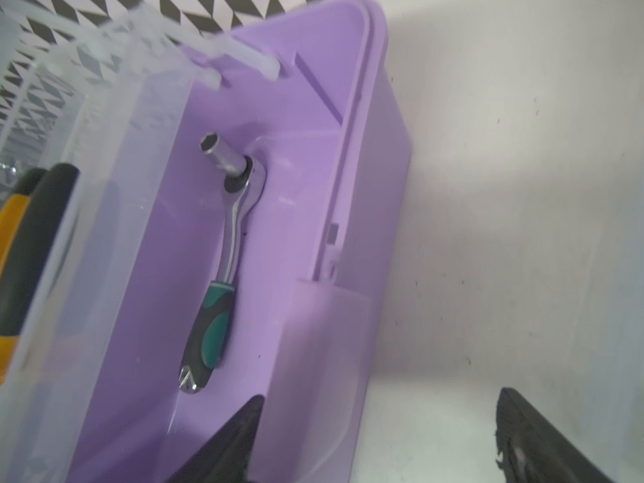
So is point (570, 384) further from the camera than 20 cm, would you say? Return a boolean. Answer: False
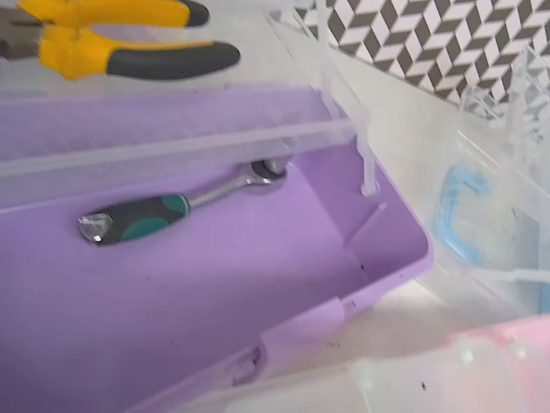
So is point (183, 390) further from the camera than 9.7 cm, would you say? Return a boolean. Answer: True
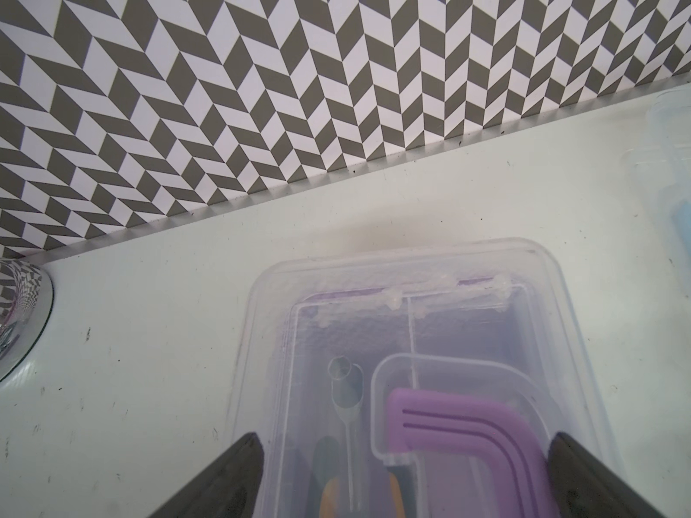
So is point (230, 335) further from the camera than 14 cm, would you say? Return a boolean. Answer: True
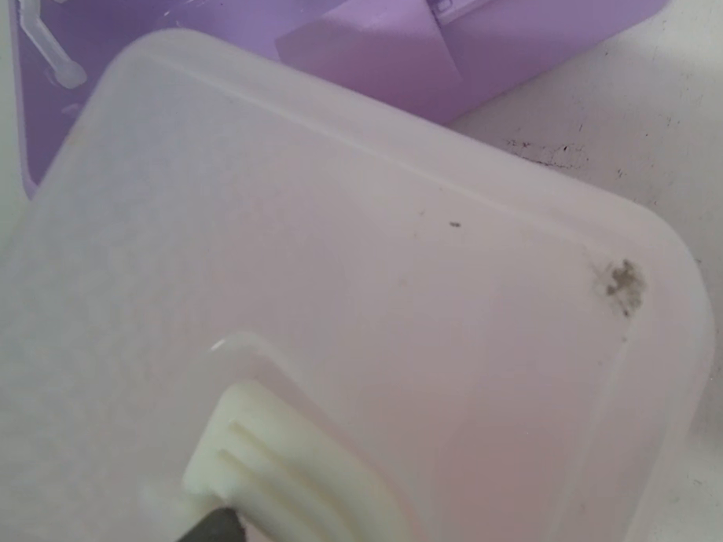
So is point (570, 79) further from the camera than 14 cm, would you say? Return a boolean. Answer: True
